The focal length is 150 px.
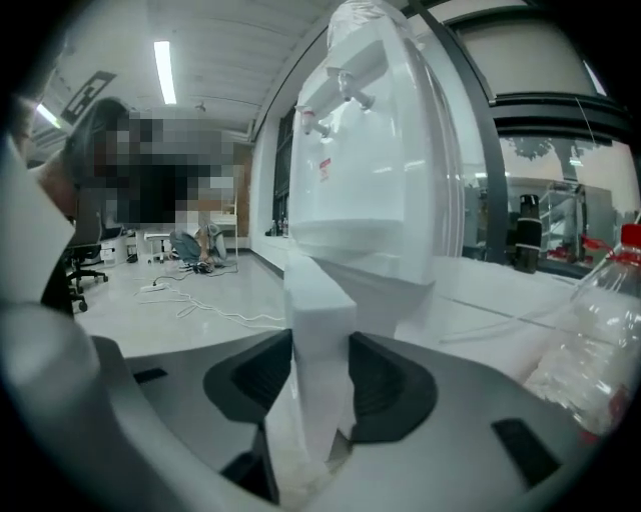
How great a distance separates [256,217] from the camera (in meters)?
2.38

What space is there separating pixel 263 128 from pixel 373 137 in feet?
10.37

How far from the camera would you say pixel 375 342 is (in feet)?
0.26

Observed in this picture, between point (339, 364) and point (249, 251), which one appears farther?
point (249, 251)

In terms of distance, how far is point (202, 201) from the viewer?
2.40m

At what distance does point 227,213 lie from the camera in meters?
2.73

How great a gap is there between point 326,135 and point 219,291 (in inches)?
47.79

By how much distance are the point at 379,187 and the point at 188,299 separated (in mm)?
1236

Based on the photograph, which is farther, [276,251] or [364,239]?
[276,251]

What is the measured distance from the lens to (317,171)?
280mm

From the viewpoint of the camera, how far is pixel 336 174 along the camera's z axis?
0.24 m

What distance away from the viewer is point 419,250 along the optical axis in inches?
4.54

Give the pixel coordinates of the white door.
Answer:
(318,299)

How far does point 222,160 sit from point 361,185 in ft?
12.28

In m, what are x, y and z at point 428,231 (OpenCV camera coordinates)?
(0.086, -0.021, 0.108)

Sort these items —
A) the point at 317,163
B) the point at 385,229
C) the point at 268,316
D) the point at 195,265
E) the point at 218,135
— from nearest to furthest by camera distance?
the point at 385,229, the point at 317,163, the point at 268,316, the point at 195,265, the point at 218,135

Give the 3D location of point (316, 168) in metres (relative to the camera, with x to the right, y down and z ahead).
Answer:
(-0.013, -0.182, 0.283)

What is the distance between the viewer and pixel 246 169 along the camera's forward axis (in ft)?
9.45
